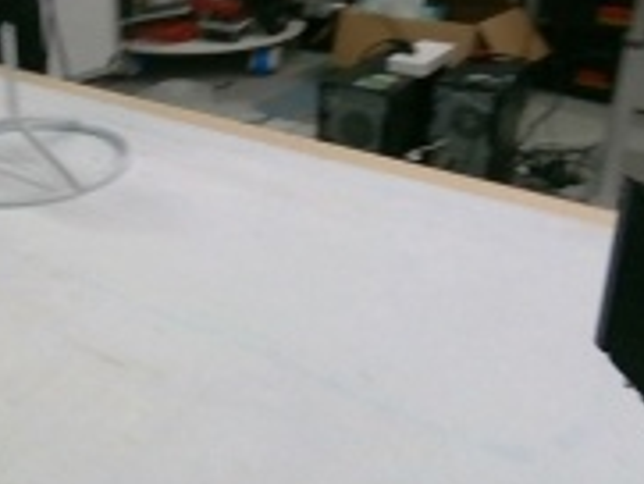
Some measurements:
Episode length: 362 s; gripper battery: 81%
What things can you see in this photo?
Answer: There is a white tabletop with a light wooden edge, a round grey wire base, black computer-like cases on the floor, an open cardboard box, some cables and a dark object at the right edge.
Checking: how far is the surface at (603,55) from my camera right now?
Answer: 273 centimetres
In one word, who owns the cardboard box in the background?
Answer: Unknown
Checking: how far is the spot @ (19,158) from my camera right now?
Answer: 49 centimetres
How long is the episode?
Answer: The episode is 362 s long.
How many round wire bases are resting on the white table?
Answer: Just one
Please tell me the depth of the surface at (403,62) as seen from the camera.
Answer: 180 centimetres
